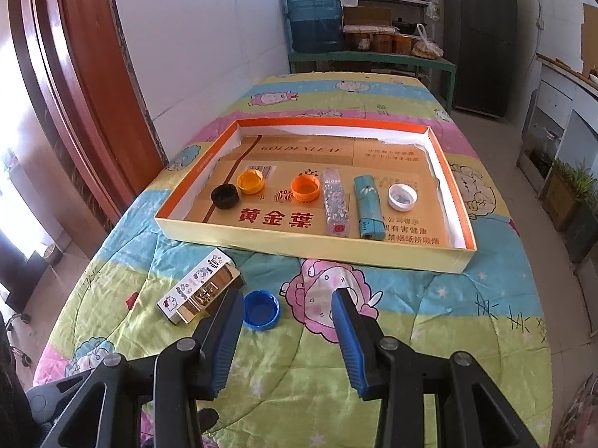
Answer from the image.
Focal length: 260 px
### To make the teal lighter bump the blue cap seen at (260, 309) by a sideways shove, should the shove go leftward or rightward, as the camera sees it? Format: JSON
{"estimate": "leftward"}

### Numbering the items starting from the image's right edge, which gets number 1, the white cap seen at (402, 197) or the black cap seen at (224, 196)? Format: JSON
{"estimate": "the white cap"}

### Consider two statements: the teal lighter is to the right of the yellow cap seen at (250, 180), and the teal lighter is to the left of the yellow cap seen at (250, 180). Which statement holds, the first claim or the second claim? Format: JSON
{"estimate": "the first claim"}

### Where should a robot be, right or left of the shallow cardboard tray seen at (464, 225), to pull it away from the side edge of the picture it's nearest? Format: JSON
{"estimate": "left"}

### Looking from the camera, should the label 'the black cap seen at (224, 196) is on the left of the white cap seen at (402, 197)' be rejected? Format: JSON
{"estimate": "no"}

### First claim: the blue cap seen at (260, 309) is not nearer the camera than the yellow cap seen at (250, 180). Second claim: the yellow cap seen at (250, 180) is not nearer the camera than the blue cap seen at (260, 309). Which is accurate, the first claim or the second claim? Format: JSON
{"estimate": "the second claim"}

